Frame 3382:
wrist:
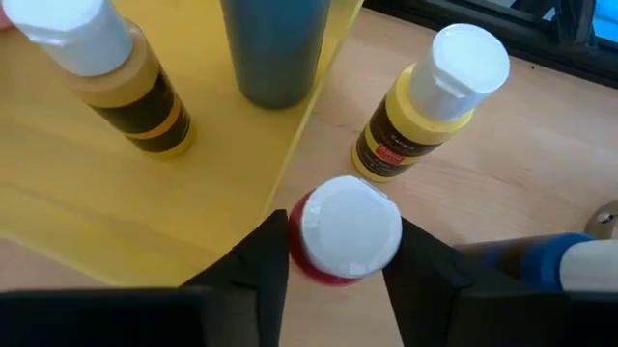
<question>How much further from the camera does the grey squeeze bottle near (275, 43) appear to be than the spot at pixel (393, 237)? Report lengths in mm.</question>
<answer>58</answer>
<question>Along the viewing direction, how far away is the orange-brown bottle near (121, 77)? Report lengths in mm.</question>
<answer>111</answer>
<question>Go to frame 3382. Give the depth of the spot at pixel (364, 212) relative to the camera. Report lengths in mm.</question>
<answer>82</answer>
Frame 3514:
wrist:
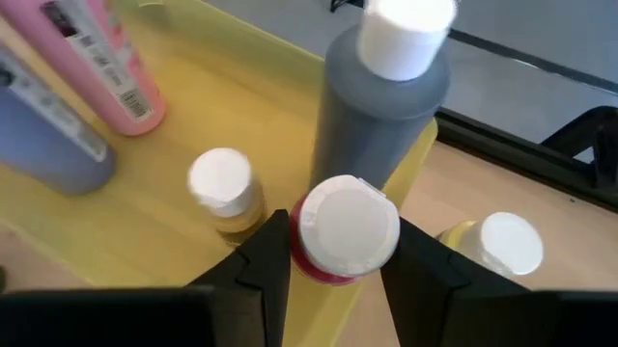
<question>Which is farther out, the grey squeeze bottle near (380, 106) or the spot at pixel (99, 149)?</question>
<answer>spot at pixel (99, 149)</answer>
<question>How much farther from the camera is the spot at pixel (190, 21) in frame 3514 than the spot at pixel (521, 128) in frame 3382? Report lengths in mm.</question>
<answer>43</answer>
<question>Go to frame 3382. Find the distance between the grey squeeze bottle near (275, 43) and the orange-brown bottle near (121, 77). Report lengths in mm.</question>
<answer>64</answer>
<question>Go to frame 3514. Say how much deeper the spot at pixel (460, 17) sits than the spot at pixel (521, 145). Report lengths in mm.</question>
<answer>1317</answer>
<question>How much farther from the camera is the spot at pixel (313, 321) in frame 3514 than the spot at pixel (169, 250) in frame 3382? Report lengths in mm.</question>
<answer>37</answer>
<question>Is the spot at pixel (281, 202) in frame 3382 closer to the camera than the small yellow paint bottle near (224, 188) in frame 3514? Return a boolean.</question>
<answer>false</answer>
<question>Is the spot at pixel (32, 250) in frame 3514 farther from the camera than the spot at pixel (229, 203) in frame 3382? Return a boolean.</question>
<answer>true</answer>
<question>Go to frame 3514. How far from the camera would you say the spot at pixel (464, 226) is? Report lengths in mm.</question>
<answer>158</answer>
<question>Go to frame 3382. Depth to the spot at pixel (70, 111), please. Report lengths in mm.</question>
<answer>185</answer>
